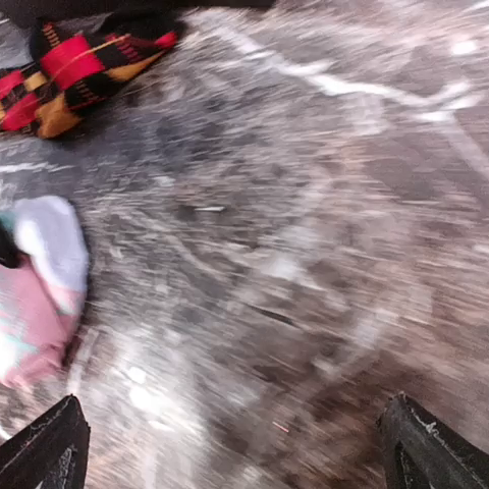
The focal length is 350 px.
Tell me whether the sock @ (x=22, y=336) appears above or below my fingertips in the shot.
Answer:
In the shot, the sock @ (x=22, y=336) is above the fingertips.
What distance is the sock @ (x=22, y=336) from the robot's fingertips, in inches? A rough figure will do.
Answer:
Something like 4 in.
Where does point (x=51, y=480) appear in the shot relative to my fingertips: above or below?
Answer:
In the shot, point (x=51, y=480) is below the fingertips.
